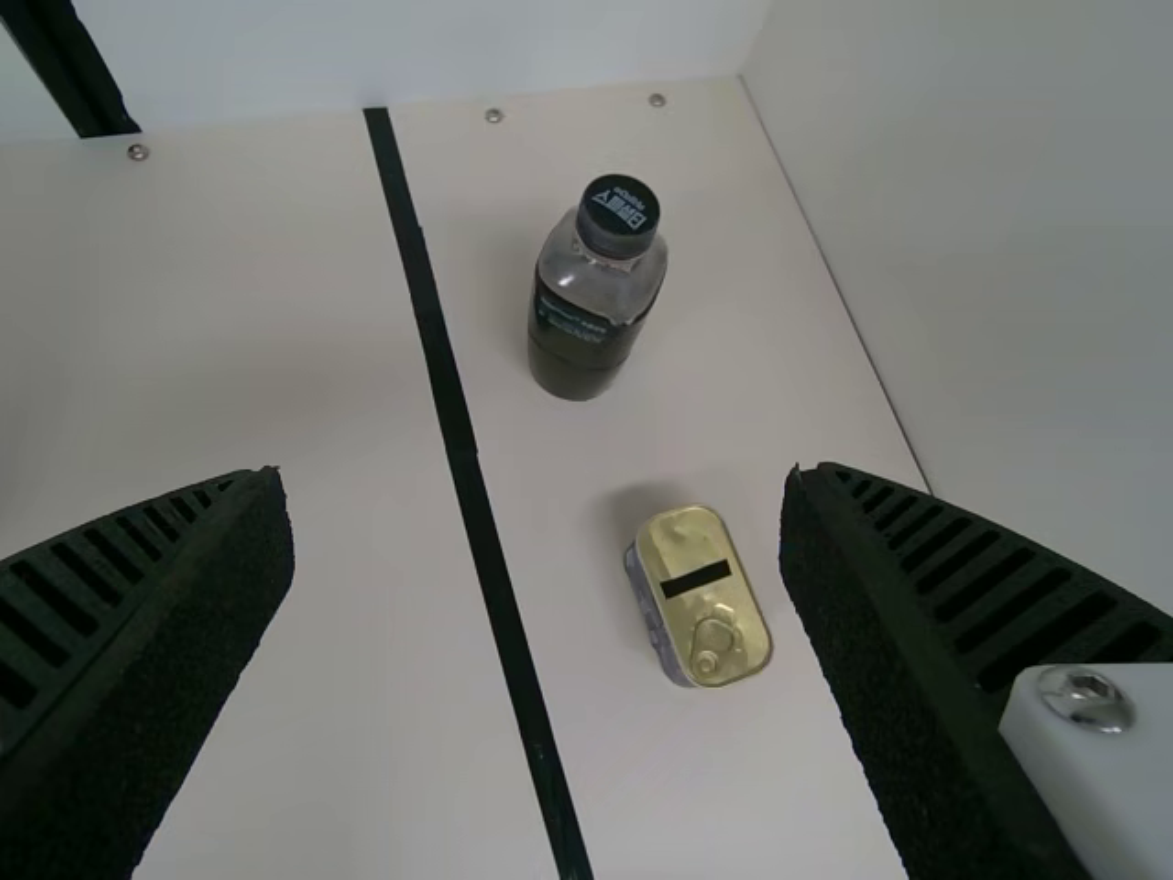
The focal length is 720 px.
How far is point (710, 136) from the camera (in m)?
0.597
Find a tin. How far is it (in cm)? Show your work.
Pixel: (701, 596)
Edges: (661, 514), (728, 682)
Apparent size = √((728 − 661)² + (682 − 514)²) = 181 px
True size ≈ 9.9 cm
Distance from the camera = focal length × true size ÷ apparent size = 720 × 9.9 ÷ 181 = 39.4 cm
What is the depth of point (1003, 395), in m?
0.437
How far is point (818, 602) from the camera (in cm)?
10.1
